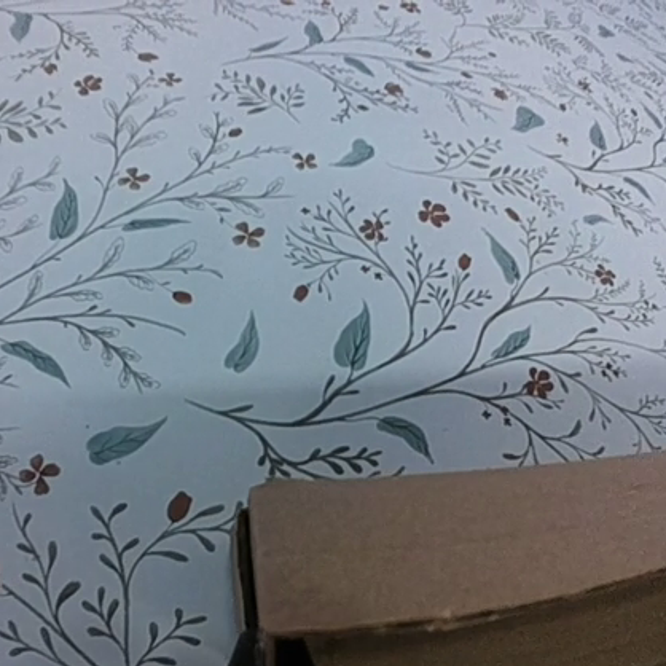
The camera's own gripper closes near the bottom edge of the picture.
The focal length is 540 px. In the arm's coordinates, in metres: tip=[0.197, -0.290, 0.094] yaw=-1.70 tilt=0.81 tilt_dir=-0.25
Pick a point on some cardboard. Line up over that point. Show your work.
Cardboard: pixel (467, 606)
Where the gripper would land: (237, 616)
Error right in the picture ~ 0.024 m
Error up in the picture ~ 0.009 m
Picture right, in the arm's axes = (cos(yaw), sin(yaw)) = (cos(-1.70), sin(-1.70)) = (-0.129, -0.992)
Picture up, in the arm's axes = (-sin(yaw), cos(yaw)) = (0.992, -0.129)
Move = error right * picture right + error up * picture up = 0.024 * (-0.129, -0.992) + 0.009 * (0.992, -0.129) = (0.006, -0.025) m
Goal = tip + move = (0.197, -0.290) + (0.006, -0.025) = (0.203, -0.315) m
Length of the move = sqrt(0.006**2 + (-0.025)**2) = 0.026 m
Lined up already (within 0.02 m)? 0.026 >= 0.02, so no
